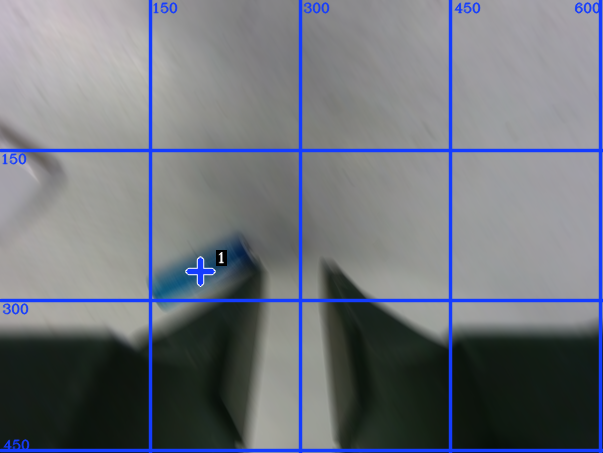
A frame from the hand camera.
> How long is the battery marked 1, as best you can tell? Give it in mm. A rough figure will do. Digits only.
43
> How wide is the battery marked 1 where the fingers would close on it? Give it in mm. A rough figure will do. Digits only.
10
